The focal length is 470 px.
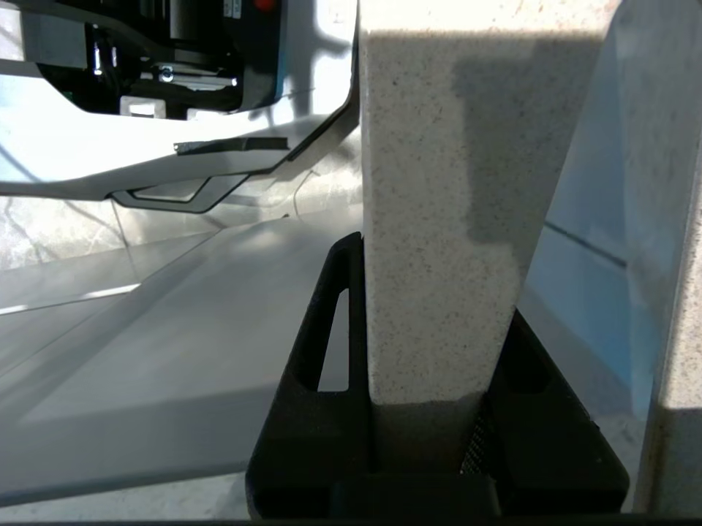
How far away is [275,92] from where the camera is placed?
0.65 meters

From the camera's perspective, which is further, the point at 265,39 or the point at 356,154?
the point at 356,154

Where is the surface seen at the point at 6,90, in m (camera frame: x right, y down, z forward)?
(-0.469, -0.234, 0.643)

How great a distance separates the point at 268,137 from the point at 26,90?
33.4 cm

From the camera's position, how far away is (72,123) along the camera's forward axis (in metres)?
0.66

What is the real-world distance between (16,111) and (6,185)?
108mm

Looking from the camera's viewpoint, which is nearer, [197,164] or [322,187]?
[197,164]

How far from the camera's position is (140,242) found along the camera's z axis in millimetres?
983

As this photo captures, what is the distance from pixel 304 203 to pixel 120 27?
43.5 cm

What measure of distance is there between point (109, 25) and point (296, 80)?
0.23 m

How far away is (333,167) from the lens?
92.3 centimetres

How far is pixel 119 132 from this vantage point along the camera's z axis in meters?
0.66

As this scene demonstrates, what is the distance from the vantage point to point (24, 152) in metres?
0.66

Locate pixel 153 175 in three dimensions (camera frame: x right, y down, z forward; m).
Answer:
(-0.286, -0.126, 0.682)

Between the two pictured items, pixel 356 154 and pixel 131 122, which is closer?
pixel 131 122

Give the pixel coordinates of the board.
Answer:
[449,195]

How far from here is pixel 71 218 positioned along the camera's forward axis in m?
0.96

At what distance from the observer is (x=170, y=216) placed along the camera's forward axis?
38.17 inches
